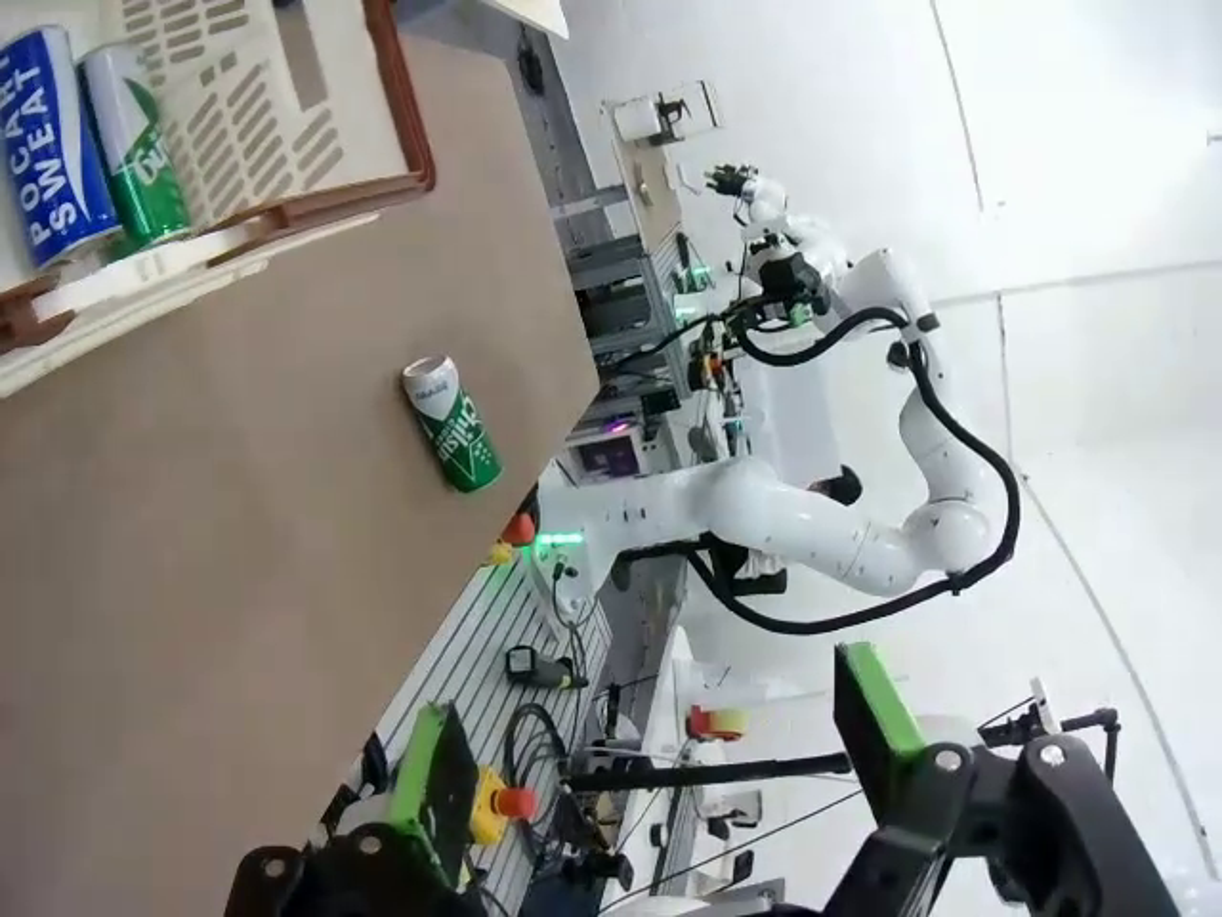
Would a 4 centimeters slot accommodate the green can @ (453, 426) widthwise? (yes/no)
No
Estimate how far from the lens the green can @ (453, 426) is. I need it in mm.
639 millimeters
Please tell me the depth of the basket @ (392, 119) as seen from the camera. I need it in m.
0.293 meters
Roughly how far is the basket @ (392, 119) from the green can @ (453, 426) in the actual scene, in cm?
36.9 centimeters
